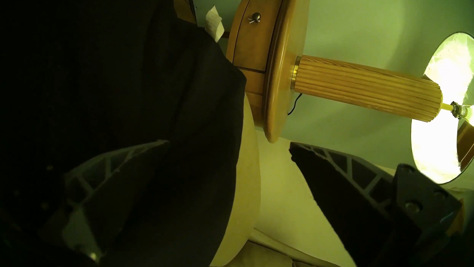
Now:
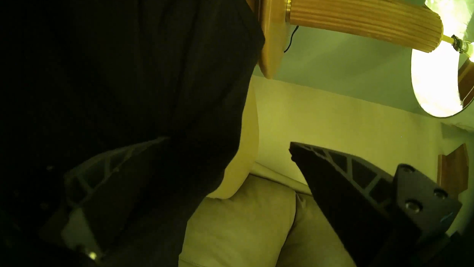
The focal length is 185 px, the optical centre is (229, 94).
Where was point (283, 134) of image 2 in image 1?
[284, 195]
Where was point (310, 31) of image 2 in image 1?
[313, 98]
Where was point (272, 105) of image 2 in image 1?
[273, 163]
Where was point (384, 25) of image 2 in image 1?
[384, 98]
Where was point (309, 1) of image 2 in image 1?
[313, 73]
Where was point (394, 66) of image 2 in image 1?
[394, 130]
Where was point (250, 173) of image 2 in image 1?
[249, 240]
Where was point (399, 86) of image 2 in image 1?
[400, 149]
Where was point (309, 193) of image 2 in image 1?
[306, 262]
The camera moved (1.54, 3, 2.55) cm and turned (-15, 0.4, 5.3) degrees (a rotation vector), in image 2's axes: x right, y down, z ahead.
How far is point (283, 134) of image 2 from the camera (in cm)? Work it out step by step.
Same point in image 1: (284, 195)
Lens distortion: small
With the camera's turn undone = (284, 195) rotated by (15, -0.4, -5.3) degrees = (284, 134)
Parallax in x = 284 - 283 = 1 px, too small to triangulate
Estimated depth ~ 115.9 cm
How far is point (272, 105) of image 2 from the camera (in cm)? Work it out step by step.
Same point in image 1: (273, 163)
Lens distortion: small
With the camera's turn undone = (273, 163) rotated by (15, -0.4, -5.3) degrees = (273, 108)
Parallax in y = 108 - 105 = 3 px, too small to triangulate
Estimated depth ~ 129.2 cm
